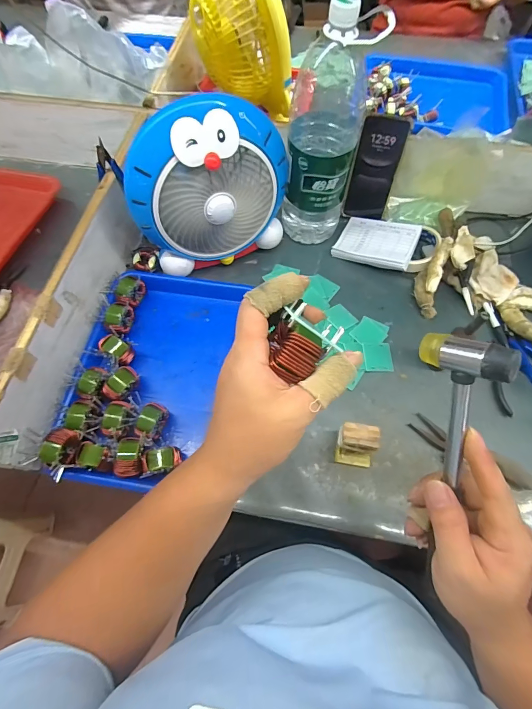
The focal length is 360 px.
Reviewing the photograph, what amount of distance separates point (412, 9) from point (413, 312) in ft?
3.493

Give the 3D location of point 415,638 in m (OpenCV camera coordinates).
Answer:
(0.130, 0.248, 0.311)

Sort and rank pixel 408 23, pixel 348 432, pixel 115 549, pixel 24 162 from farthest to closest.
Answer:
pixel 408 23 → pixel 24 162 → pixel 348 432 → pixel 115 549

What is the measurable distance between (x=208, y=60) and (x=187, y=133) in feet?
1.257

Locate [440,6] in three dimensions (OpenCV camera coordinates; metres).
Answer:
(0.505, -1.007, 1.029)

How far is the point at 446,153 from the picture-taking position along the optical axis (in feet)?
1.882

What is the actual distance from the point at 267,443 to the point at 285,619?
0.178 m

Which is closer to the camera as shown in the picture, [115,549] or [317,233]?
[115,549]

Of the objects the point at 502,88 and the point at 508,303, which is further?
the point at 502,88

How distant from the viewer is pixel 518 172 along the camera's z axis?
60.7 centimetres

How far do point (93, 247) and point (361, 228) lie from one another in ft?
1.504

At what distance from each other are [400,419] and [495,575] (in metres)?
0.269

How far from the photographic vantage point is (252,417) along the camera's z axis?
0.808 ft

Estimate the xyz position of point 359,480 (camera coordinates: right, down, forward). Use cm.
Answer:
(12.5, 16.9, 47.5)

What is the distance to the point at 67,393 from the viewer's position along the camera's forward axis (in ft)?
1.661

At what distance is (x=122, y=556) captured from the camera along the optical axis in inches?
10.73

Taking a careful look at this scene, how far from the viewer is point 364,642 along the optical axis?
0.299 metres

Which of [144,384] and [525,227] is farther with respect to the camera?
[525,227]

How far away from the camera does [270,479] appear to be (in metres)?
0.478

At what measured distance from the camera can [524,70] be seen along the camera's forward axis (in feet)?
2.662

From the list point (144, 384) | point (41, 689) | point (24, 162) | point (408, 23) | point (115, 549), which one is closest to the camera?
point (41, 689)

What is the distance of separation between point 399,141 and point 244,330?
0.526 meters

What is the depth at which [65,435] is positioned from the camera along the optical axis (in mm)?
454
